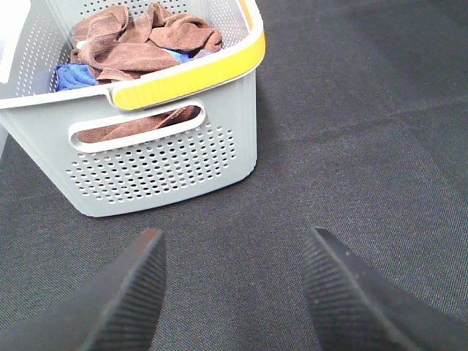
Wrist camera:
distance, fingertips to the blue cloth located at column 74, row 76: 17.6 in
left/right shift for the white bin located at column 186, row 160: 1.8 in left
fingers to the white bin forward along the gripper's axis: 9.9 in
